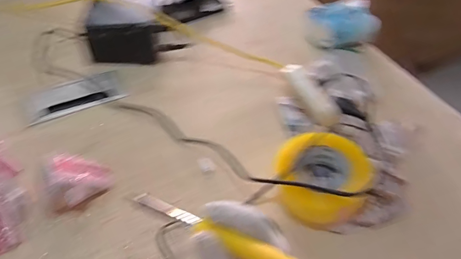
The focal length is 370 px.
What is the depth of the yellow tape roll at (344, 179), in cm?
53.0
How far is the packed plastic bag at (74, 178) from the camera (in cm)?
50.3
